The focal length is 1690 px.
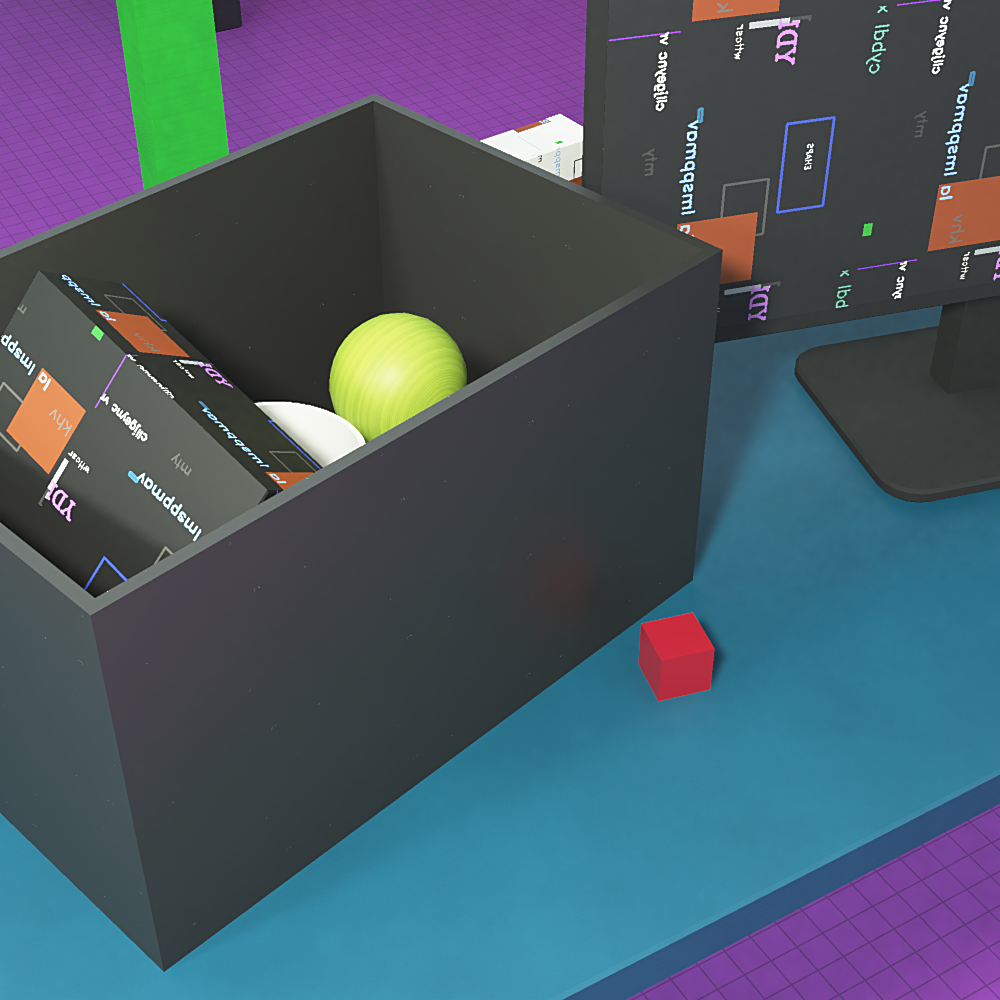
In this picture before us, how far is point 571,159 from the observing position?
1077 millimetres

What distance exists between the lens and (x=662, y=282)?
0.823 m

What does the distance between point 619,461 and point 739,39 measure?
0.779 feet

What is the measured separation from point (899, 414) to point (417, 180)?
0.352 metres

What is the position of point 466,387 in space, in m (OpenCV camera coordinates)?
(-0.015, -0.050, 0.753)

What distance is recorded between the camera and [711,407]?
112.1cm

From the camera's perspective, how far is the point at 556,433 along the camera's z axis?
81.2 centimetres

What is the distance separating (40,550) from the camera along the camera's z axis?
0.756 metres

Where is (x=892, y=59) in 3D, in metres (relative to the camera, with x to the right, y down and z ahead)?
(0.217, -0.244, 0.934)

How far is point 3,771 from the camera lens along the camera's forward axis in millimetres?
810

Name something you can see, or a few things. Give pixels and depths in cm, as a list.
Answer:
- cube (675,656): 89.1 cm

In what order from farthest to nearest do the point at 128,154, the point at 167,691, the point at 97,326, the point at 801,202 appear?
1. the point at 128,154
2. the point at 801,202
3. the point at 97,326
4. the point at 167,691

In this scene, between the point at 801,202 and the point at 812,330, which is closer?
the point at 801,202

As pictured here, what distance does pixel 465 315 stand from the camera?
1014mm

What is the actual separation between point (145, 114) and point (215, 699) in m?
1.580

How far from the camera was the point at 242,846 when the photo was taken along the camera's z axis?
0.774 meters

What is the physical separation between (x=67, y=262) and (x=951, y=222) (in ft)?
1.695

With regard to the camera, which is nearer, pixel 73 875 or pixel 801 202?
pixel 73 875
